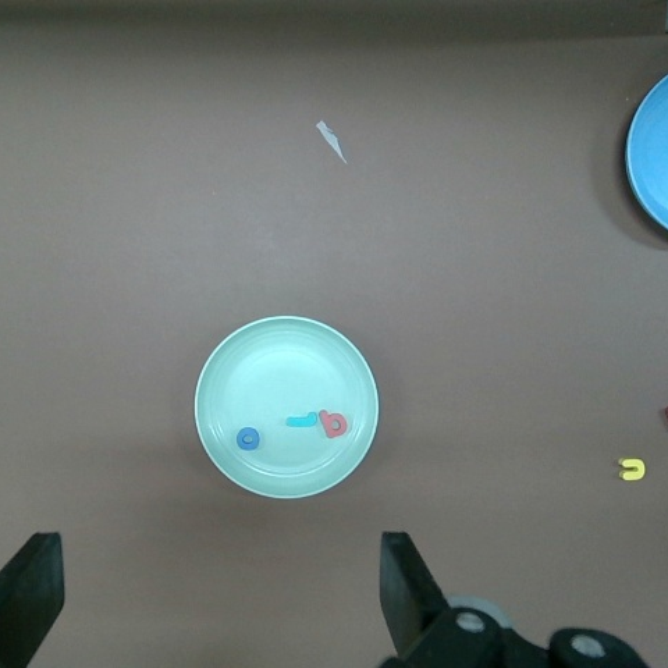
**Question:** Measure the width of the plate at (285,397) from the image. Use cm. Roughly is fine.
**Answer:** 20

**Question:** the depth at the plate at (285,397) (cm)? Roughly is fine.
**Answer:** 60

